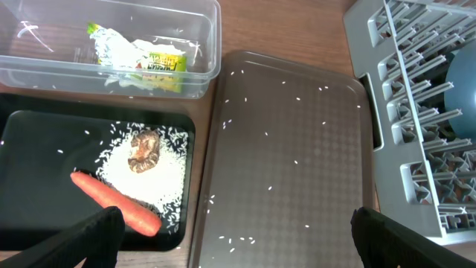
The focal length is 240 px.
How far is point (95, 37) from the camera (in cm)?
31.6
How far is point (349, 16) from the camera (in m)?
0.513
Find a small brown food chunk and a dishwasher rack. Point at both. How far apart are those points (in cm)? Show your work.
Small brown food chunk: pixel (143, 160), depth ≈ 33.6 cm
Dishwasher rack: pixel (407, 33), depth ≈ 44.7 cm
Gap across the image ≈ 50.1 cm
Depth gap = 44.7 − 33.6 = 11.1 cm
Total distance = √(gap across the image² + depth gap²) = √(50.1² + 11.1²) = 51.3 cm
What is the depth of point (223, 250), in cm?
35.3
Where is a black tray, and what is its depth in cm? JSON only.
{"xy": [45, 204], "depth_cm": 31.6}
